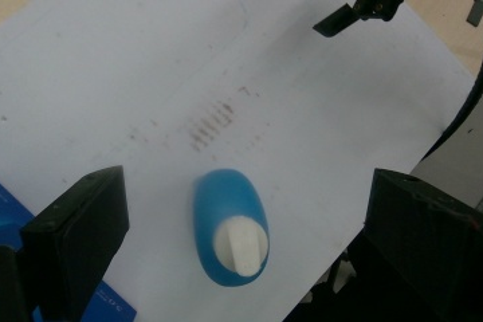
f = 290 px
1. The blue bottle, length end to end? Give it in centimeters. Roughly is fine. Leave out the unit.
8
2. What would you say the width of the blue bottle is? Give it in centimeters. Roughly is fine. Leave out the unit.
5
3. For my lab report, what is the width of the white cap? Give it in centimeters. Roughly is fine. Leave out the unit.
3
